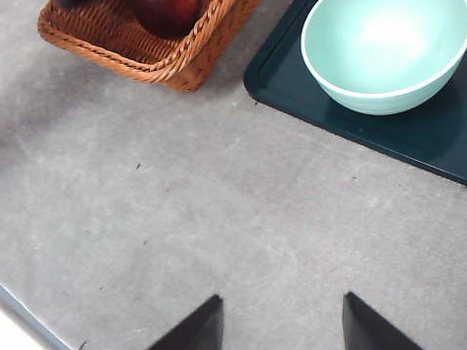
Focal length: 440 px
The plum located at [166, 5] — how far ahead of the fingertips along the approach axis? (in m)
The plum located at [166, 5] is 0.343 m ahead.
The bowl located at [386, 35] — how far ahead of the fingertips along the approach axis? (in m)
The bowl located at [386, 35] is 0.295 m ahead.
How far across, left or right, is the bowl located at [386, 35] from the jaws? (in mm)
89 mm right, roughly.
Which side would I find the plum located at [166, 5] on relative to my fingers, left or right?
I'm going with left.
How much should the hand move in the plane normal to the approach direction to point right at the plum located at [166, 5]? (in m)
Shift 0.104 m left and 0.092 m up.
